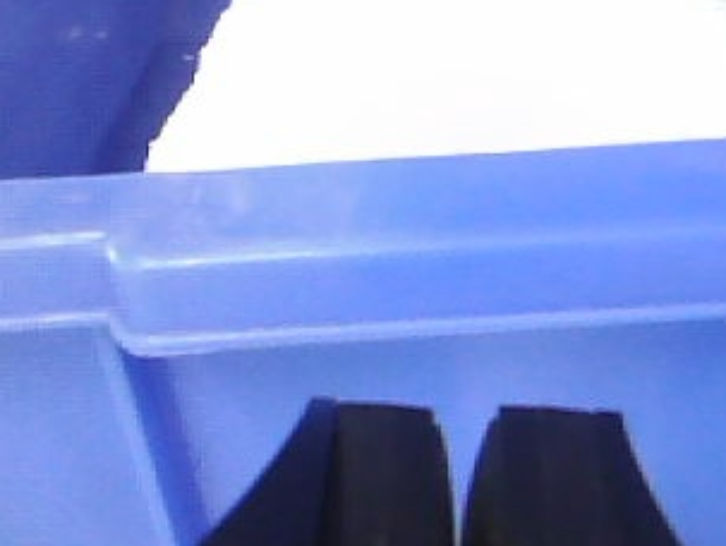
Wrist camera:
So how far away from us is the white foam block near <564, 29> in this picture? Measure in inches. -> about 15.6 inches
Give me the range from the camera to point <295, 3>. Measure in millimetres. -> about 424 millimetres
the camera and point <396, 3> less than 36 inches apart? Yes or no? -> yes
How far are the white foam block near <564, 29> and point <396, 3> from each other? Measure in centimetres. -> about 6.3 centimetres
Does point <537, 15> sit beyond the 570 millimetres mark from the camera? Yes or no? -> no
